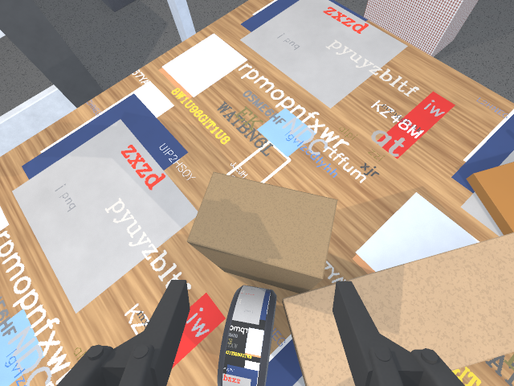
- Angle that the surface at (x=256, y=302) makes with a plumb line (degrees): 47
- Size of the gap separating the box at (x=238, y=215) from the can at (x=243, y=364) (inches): 0.3
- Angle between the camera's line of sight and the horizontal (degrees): 66
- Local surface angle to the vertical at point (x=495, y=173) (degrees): 90
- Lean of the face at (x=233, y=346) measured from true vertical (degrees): 86
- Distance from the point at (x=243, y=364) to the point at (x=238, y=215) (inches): 4.2
